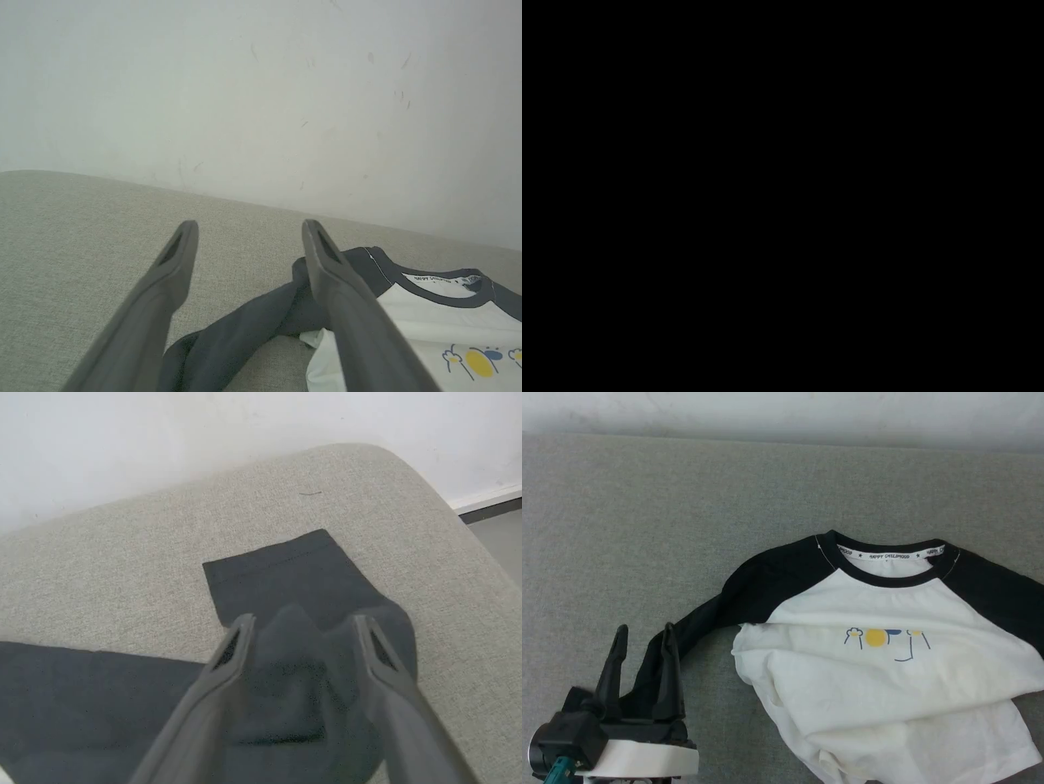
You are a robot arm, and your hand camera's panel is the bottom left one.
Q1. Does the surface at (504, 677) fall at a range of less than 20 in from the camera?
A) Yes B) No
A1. A

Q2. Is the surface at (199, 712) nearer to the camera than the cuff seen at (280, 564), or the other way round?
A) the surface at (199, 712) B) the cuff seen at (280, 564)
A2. A

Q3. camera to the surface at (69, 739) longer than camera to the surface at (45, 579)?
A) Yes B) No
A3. B

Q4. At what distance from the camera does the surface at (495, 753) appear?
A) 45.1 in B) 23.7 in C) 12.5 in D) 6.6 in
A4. D

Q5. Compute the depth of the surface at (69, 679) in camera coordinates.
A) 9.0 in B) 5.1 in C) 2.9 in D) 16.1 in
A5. A

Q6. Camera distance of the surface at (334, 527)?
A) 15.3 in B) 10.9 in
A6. B

